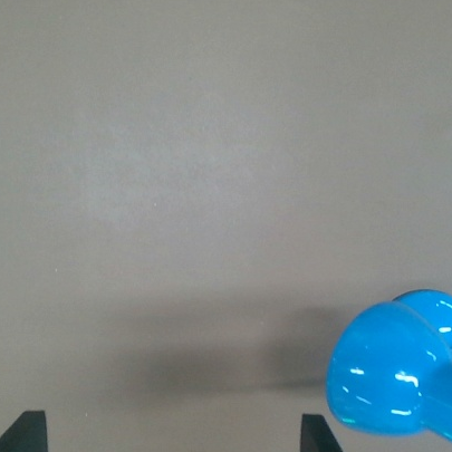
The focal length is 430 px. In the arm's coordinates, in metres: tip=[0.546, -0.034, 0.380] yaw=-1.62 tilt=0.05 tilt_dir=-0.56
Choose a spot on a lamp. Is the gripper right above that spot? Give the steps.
Lamp: pixel (401, 378)
Where the gripper would land: (187, 292)
Error right in the picture ≈ 0.161 m
Error up in the picture ≈ -0.038 m
Picture right, in the arm's axes = (cos(yaw), sin(yaw)) = (cos(-1.62), sin(-1.62)) = (-0.049, -0.999)
Picture up, in the arm's axes = (-sin(yaw), cos(yaw)) = (0.999, -0.049)
Move = error right * picture right + error up * picture up = 0.161 * (-0.049, -0.999) + (-0.038) * (0.999, -0.049) = (-0.046, -0.159) m
Goal = tip + move = (0.546, -0.034) + (-0.046, -0.159) = (0.500, -0.193) m
Distance to move = sqrt((-0.046)^2 + (-0.159)^2) = 0.166 m
Lined up (within 0.02 m)? 0.166 >= 0.02, so no
